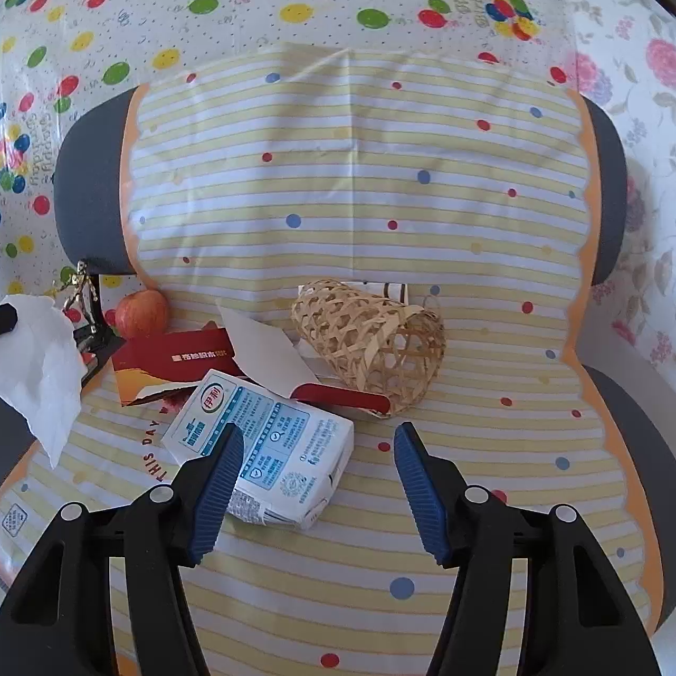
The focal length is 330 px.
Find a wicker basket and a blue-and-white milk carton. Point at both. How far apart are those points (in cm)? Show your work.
Wicker basket: pixel (372, 344), depth ~ 21.7 cm
Blue-and-white milk carton: pixel (272, 439), depth ~ 18.8 cm
Offset across the image ~ 8.6 cm
Depth offset = 21.7 - 18.8 = 2.9 cm
Straight-line distance = sqrt(offset across the image**2 + depth offset**2) = sqrt(8.6**2 + 2.9**2) = 9.1 cm
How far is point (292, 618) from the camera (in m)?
0.13
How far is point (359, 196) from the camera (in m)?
0.29
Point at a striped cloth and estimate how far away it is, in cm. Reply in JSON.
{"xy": [367, 201], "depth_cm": 28.8}
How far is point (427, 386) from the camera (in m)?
0.27
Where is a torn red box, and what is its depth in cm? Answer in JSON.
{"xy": [177, 354], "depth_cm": 26.6}
